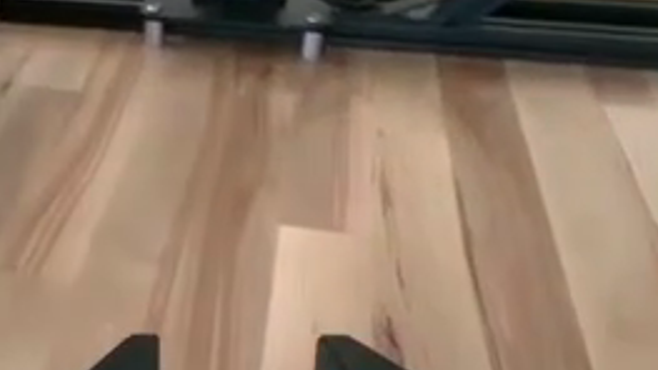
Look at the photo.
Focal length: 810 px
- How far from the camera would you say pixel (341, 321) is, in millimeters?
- 353 mm
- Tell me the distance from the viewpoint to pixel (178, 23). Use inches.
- 21.7 in
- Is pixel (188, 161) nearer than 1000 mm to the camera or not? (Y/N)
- Y
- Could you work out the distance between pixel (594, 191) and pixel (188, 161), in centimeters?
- 21.4 cm
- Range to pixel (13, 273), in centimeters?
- 35.0 cm
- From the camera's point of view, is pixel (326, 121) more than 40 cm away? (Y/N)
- Y
